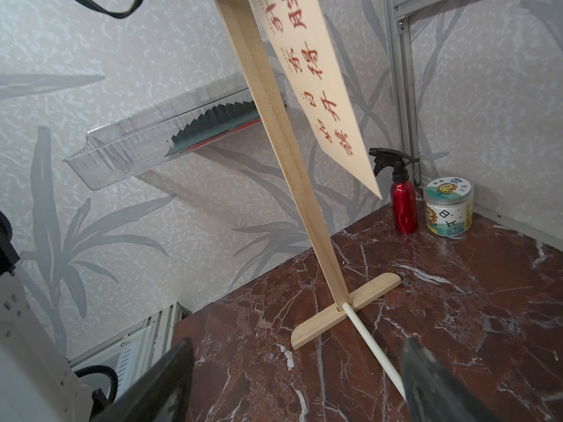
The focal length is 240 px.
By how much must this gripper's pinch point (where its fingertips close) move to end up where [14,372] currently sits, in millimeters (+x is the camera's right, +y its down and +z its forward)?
(-261, 93, 147)

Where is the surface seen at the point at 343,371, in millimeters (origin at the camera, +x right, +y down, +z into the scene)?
(95, 227, 354)

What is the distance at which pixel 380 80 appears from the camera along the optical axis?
0.554 m

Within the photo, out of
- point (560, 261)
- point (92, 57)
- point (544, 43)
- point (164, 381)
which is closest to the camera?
point (164, 381)

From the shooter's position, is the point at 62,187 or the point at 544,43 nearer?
the point at 544,43

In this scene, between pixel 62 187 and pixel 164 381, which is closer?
pixel 164 381

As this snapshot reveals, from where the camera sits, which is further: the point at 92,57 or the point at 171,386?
the point at 92,57

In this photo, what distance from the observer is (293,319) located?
1.503ft

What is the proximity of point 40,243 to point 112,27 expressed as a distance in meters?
0.414

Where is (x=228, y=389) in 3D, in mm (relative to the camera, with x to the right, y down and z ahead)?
(-88, 281, 405)

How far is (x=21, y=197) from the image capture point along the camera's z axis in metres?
0.470

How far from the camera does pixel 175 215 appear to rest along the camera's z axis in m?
0.556

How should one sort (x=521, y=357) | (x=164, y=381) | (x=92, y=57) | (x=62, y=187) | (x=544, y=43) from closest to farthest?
(x=164, y=381), (x=521, y=357), (x=544, y=43), (x=92, y=57), (x=62, y=187)

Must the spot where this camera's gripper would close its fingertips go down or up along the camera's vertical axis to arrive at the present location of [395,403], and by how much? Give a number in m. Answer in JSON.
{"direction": "down", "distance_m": 0.183}

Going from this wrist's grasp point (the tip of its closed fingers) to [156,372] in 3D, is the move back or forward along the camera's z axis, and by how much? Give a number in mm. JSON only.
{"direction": "back", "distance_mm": 18}

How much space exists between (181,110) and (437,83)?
1.736 ft

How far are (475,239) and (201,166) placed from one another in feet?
1.881

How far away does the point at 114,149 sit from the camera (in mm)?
370

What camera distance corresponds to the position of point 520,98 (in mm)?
362

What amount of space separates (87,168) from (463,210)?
0.638 metres

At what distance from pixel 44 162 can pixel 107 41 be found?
234 mm

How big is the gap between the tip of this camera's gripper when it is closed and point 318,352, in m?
0.346

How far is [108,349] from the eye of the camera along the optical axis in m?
0.596

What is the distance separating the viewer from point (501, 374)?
0.277 meters

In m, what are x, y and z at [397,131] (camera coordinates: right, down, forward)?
(0.311, -0.197, 0.616)

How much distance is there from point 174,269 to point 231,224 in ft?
0.575

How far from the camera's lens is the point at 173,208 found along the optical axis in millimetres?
549
